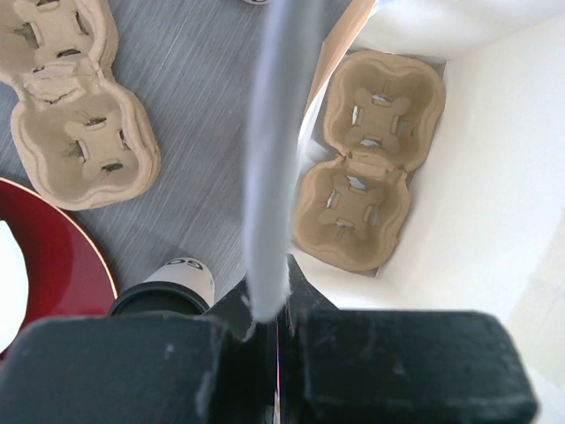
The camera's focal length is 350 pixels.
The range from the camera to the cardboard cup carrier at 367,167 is 33 centimeters.
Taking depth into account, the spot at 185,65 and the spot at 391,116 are 21 centimeters apart.
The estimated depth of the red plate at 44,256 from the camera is 36 centimeters.
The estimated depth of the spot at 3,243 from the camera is 32 centimeters.
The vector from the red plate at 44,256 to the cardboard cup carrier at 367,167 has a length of 34 centimeters.
